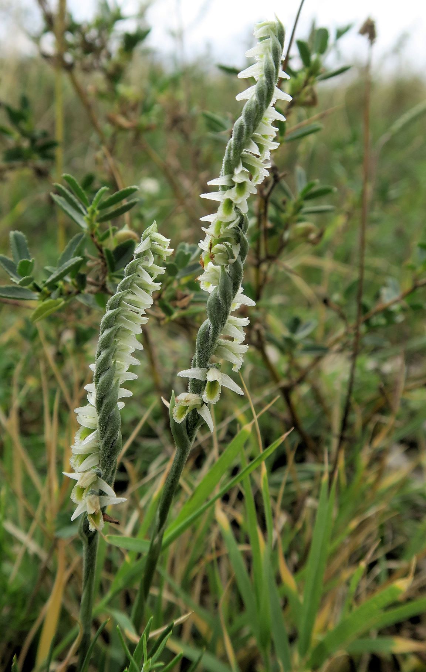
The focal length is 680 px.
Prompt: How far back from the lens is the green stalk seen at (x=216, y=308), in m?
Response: around 0.115 metres

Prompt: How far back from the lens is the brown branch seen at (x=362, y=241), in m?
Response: around 0.225 metres

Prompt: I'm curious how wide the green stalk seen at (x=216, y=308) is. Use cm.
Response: around 0.3 centimetres

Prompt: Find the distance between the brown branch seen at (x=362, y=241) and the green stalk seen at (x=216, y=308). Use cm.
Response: around 12.3 centimetres

